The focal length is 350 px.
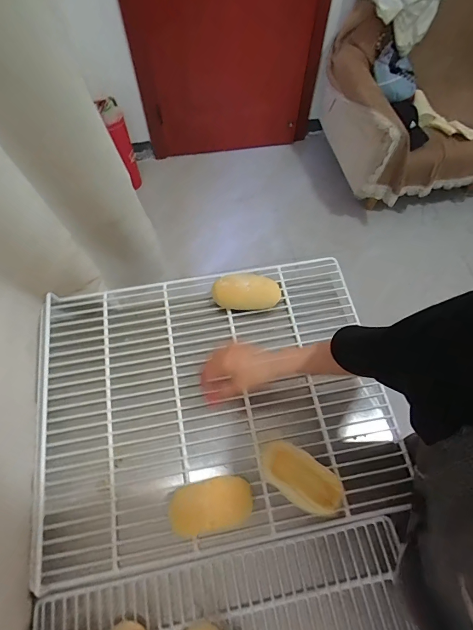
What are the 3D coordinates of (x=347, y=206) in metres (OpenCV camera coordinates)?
(0.523, -0.510, 1.667)

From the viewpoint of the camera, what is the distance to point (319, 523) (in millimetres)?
541

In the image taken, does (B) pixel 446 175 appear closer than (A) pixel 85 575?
No

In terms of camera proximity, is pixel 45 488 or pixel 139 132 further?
pixel 139 132

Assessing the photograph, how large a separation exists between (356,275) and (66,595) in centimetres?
166.6

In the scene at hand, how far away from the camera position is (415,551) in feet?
1.459

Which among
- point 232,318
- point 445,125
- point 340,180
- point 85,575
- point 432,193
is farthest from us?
point 340,180

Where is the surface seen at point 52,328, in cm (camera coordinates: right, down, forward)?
(-34.5, 2.5, 66.4)

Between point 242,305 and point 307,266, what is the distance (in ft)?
0.542

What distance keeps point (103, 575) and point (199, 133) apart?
1795 mm

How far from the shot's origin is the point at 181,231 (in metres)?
1.897

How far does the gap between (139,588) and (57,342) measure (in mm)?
418

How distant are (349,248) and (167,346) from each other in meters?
1.326

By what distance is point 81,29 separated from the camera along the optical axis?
4.200 feet

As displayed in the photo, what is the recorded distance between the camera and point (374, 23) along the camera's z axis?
1201 millimetres

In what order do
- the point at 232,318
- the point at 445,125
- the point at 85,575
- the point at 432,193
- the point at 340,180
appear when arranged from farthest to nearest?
the point at 340,180 > the point at 432,193 > the point at 445,125 > the point at 232,318 > the point at 85,575

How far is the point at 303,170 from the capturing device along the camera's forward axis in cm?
175.2

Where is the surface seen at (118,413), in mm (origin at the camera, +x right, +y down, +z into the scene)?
(-205, 171, 615)

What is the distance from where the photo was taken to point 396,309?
1.837 metres

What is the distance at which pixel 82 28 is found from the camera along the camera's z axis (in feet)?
4.199

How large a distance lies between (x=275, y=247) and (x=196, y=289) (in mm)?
1156

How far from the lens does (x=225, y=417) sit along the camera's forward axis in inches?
24.11
